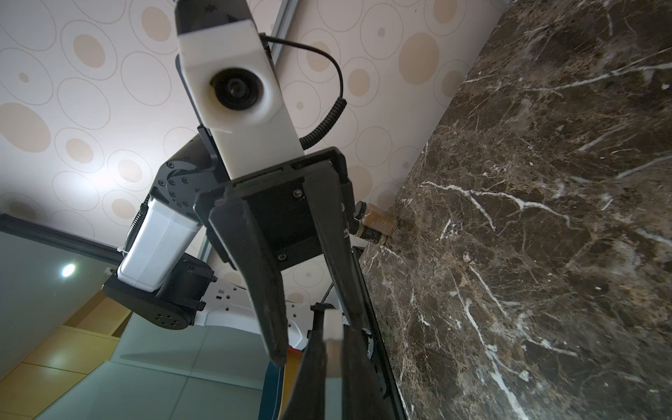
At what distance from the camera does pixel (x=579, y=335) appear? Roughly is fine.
22 cm
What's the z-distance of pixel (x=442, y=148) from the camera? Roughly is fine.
53 cm
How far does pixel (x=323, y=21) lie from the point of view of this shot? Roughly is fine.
53 cm
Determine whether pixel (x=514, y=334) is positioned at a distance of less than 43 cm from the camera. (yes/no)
Yes
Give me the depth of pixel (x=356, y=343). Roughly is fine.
8 cm
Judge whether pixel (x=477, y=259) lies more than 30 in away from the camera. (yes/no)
No
